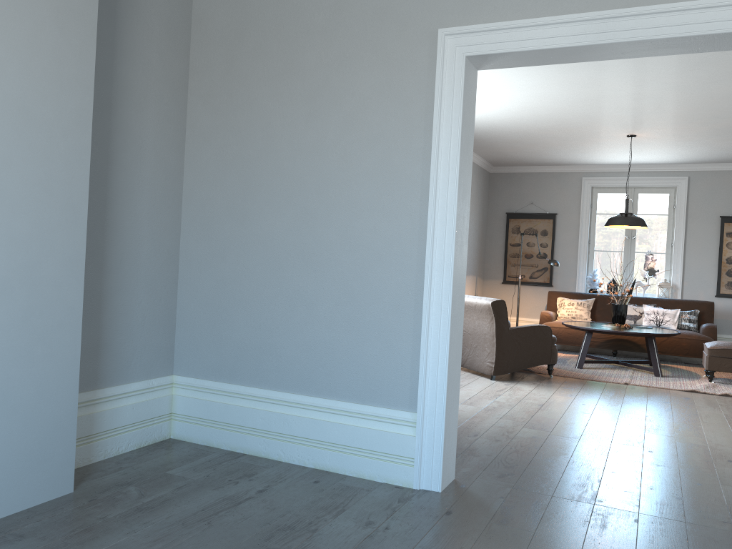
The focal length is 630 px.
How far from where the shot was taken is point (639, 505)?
298 centimetres

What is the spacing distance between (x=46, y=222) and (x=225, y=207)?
44.6 inches

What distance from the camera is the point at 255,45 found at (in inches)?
138

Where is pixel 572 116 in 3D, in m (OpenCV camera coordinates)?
(2.17, -1.62, 6.67)

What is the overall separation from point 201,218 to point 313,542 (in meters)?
1.96

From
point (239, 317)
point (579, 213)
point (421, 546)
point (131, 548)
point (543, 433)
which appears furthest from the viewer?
point (579, 213)

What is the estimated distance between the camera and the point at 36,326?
2554 mm

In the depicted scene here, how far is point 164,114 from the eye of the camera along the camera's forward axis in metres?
3.53

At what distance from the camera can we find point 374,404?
10.4 ft

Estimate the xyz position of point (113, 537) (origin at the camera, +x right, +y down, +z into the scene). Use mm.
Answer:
(-934, 989, 2343)

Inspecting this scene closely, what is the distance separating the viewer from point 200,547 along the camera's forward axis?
230 centimetres

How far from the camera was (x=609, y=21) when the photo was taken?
2.71 m

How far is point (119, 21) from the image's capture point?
320 cm

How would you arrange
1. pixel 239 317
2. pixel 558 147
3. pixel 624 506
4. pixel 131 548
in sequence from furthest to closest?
1. pixel 558 147
2. pixel 239 317
3. pixel 624 506
4. pixel 131 548

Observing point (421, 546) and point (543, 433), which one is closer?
point (421, 546)

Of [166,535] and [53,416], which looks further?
[53,416]

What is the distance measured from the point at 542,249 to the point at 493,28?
24.0ft

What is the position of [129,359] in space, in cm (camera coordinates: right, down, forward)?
(-126, 48, 339)

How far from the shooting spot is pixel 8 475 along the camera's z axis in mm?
2479

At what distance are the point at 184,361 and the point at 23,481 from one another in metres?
1.22

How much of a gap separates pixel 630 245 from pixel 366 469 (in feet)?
24.6

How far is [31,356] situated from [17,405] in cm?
20

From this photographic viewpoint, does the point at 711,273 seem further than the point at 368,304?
Yes
